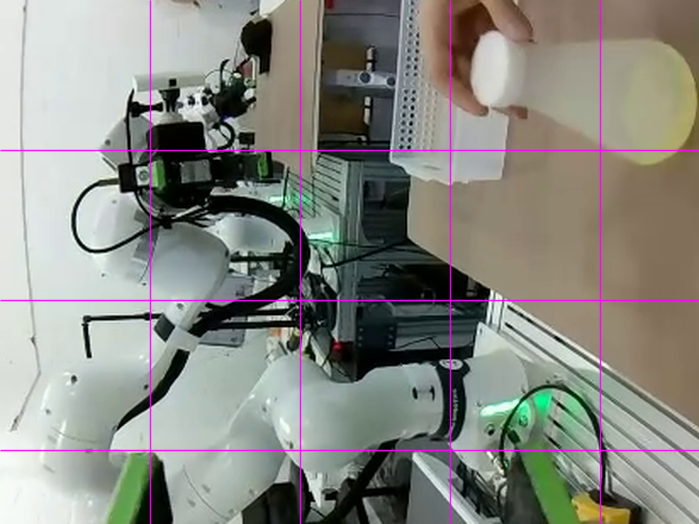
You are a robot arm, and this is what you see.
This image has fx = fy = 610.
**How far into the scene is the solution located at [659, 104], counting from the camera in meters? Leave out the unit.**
0.43

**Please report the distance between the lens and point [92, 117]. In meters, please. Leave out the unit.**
4.35

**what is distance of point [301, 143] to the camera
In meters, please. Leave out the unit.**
1.84

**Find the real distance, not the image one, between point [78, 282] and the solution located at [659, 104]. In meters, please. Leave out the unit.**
4.87

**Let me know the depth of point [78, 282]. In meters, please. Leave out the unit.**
4.64

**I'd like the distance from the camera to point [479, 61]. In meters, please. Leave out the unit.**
0.45

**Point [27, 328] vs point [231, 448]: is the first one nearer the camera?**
No

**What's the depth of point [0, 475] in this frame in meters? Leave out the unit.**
3.37

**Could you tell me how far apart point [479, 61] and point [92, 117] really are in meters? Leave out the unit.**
4.51

